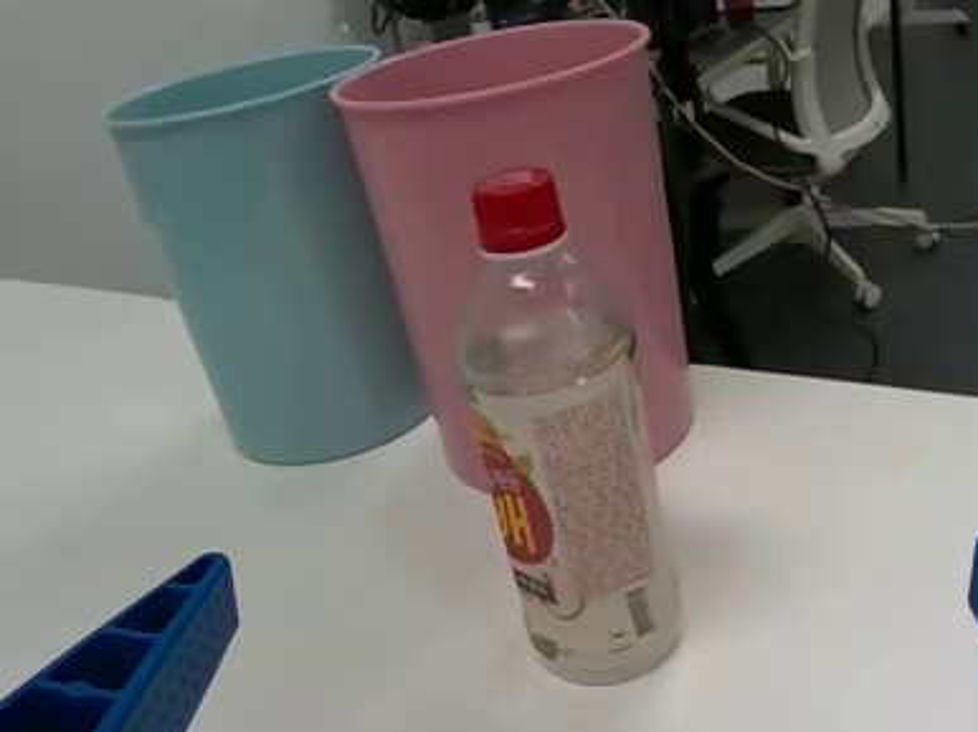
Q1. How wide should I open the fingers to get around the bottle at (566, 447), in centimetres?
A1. 6.4 cm.

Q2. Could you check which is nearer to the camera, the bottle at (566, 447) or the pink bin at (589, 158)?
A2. The bottle.

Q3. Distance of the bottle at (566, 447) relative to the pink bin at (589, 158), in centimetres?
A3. 15.2 cm.

